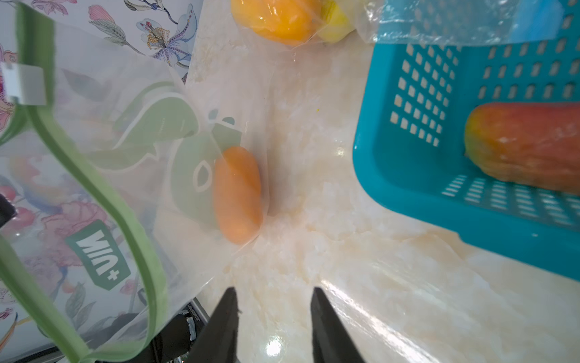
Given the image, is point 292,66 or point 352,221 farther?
point 292,66

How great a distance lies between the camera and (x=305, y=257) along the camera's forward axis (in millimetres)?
289

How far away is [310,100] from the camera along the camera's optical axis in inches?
11.95

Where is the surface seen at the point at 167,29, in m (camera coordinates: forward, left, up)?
(0.524, 0.299, 0.345)

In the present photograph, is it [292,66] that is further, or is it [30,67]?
[292,66]

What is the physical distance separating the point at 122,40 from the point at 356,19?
1.834 feet

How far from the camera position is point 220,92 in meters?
0.439

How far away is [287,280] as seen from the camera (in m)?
0.304

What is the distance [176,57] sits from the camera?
557 millimetres

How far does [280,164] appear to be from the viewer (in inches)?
12.83

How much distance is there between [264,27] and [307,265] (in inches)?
9.95

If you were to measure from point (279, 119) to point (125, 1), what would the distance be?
1.473 feet

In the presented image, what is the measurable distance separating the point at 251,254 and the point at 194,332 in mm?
215

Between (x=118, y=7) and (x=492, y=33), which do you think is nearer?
(x=492, y=33)

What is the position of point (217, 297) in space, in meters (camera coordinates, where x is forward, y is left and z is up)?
(0.392, 0.127, -0.187)

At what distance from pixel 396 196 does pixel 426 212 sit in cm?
1.6

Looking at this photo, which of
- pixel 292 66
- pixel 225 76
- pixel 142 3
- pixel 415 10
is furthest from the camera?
pixel 142 3

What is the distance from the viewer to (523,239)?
0.103m

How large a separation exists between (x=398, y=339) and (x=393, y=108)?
0.652 feet

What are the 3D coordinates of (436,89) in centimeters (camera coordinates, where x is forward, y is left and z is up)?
(17.6, -11.0, 6.5)

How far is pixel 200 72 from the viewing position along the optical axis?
49.5cm

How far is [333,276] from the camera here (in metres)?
0.265

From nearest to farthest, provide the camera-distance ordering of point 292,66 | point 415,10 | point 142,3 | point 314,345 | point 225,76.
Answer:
1. point 314,345
2. point 415,10
3. point 292,66
4. point 225,76
5. point 142,3
